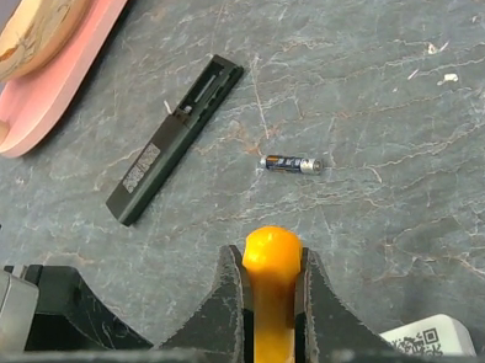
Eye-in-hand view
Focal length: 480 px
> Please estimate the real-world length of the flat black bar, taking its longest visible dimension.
148 mm
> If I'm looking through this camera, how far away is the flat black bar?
363 mm
